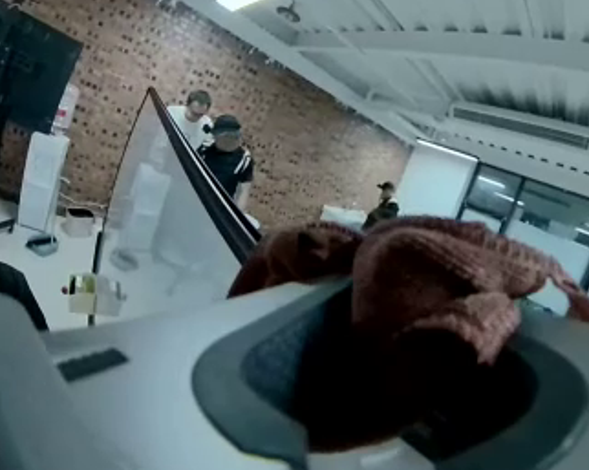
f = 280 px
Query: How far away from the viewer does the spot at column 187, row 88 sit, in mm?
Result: 2652 millimeters
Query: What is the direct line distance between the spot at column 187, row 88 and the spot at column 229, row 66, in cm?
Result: 49.9 centimeters
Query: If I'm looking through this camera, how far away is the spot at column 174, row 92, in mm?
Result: 2622 millimeters
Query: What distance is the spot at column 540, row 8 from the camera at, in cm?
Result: 66.9 centimeters
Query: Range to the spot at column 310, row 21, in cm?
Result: 228.4 centimeters
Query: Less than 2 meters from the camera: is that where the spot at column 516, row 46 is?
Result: yes
